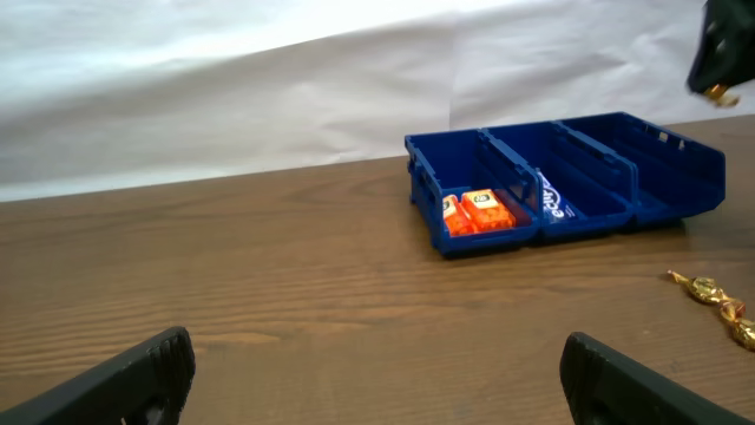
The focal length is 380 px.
The jaws are nearer to one of the blue tray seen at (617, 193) and the orange box seen at (491, 216), namely the orange box.
